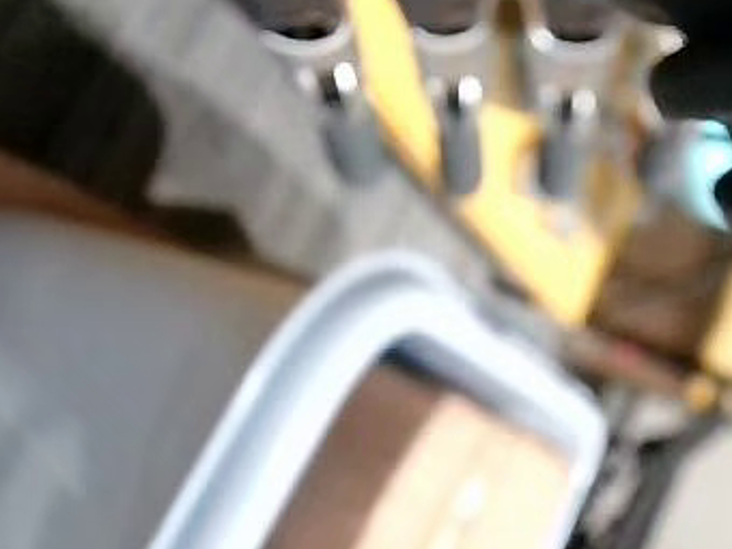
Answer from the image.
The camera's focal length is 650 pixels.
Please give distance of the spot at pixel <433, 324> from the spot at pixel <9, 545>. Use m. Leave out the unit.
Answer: 0.185
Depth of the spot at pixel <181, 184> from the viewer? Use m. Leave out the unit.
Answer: 0.783
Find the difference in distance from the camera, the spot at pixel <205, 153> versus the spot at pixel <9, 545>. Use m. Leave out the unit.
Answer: 0.517
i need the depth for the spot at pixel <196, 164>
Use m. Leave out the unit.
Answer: 0.790
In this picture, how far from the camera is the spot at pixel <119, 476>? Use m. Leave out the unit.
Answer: 0.257
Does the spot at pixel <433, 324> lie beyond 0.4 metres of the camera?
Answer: No.
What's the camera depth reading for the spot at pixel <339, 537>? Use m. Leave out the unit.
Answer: 0.257
